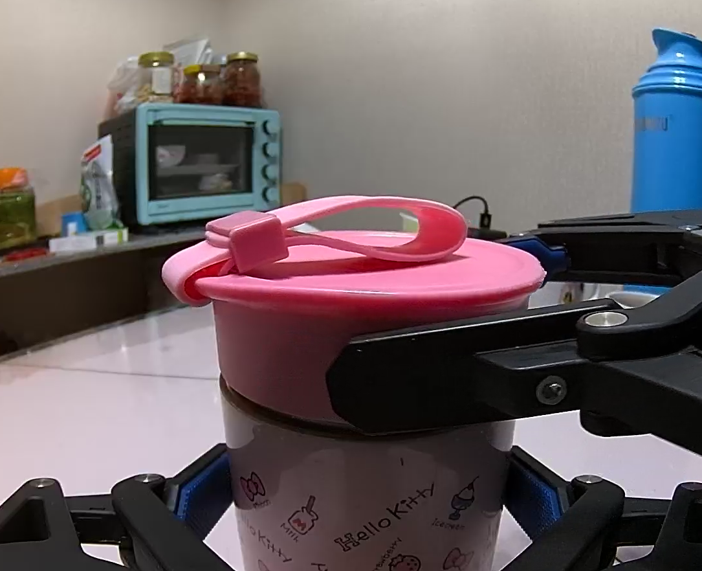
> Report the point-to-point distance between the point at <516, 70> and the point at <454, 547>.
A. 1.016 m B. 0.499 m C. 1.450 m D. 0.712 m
A.
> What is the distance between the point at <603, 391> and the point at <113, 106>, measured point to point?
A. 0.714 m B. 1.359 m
B.
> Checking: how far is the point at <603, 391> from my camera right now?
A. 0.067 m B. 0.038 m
A.
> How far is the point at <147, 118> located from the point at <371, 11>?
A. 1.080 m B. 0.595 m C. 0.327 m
B.
